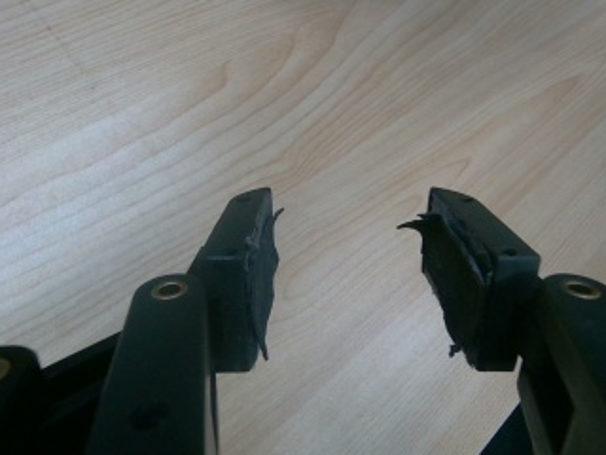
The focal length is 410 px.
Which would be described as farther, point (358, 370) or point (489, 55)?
point (489, 55)

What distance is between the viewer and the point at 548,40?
12.70 inches

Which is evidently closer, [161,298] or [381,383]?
[161,298]

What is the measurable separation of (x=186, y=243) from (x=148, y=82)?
0.093m

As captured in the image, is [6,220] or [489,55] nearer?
[6,220]

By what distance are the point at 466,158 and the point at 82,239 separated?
0.754 feet

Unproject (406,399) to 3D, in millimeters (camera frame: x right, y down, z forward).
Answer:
(55, 91, 214)

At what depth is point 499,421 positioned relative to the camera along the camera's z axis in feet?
0.732

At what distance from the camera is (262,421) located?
19.4 centimetres

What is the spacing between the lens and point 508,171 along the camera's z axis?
27.4 cm

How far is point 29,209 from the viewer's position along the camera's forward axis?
0.196 m

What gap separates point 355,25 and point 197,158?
0.145m

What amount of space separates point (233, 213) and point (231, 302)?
0.025 metres

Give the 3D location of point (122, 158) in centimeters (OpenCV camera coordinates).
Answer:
(-9.2, -3.5, 21.3)

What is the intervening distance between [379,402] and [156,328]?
0.173 metres

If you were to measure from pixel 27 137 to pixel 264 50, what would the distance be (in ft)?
0.447

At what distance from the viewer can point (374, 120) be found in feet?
0.845

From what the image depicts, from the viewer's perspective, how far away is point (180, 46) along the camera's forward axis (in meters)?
0.239

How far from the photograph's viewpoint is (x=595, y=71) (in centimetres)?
32.8

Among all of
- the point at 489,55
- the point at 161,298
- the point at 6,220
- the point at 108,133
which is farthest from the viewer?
the point at 489,55

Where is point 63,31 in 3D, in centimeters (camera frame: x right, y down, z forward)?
(-12.8, -10.5, 22.5)

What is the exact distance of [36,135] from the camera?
206 mm

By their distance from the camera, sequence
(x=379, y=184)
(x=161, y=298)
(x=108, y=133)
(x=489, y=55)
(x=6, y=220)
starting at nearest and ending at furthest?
(x=161, y=298)
(x=6, y=220)
(x=108, y=133)
(x=379, y=184)
(x=489, y=55)
